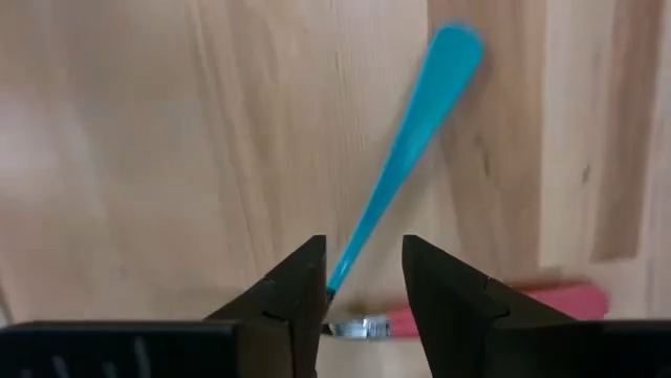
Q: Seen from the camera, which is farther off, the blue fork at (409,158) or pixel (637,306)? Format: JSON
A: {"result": "pixel (637,306)"}
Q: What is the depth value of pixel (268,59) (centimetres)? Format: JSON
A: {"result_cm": 12.5}
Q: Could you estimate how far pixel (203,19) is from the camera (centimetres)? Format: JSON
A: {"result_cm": 12.1}
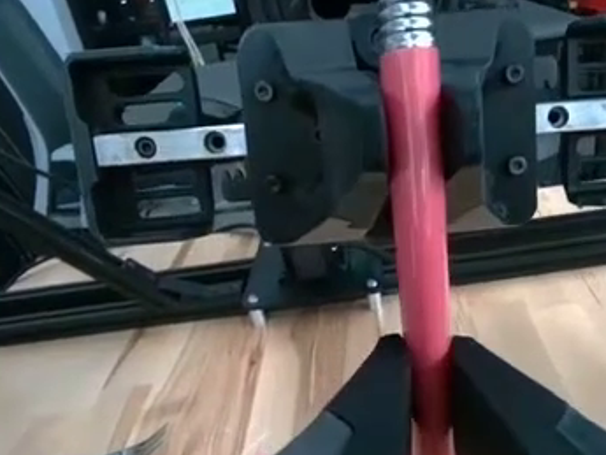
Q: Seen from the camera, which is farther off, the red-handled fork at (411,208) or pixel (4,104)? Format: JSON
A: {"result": "pixel (4,104)"}
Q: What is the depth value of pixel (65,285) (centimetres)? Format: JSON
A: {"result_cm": 61.8}
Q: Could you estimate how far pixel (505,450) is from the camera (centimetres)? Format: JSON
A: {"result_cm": 6.5}
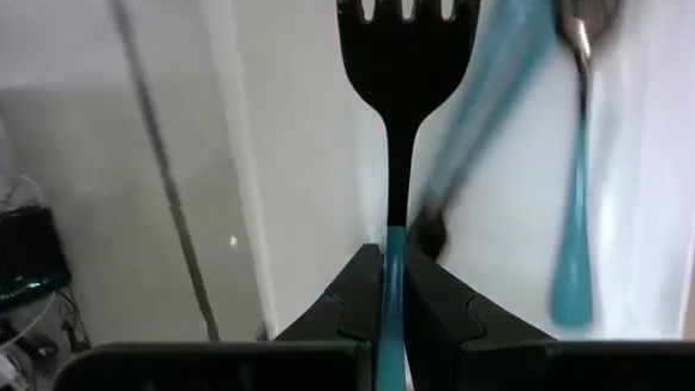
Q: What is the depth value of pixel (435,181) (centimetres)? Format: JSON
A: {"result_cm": 19.6}
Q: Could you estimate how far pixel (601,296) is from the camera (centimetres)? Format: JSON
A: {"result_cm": 17.3}
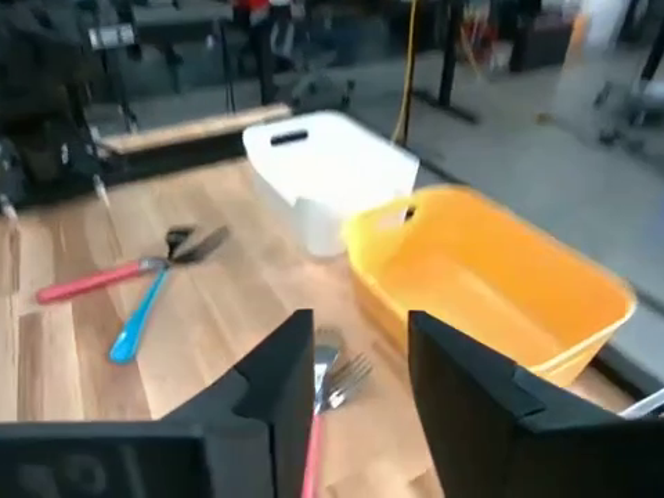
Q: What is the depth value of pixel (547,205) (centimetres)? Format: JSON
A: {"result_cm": 223.7}
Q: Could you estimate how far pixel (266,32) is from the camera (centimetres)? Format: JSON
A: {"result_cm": 258.7}
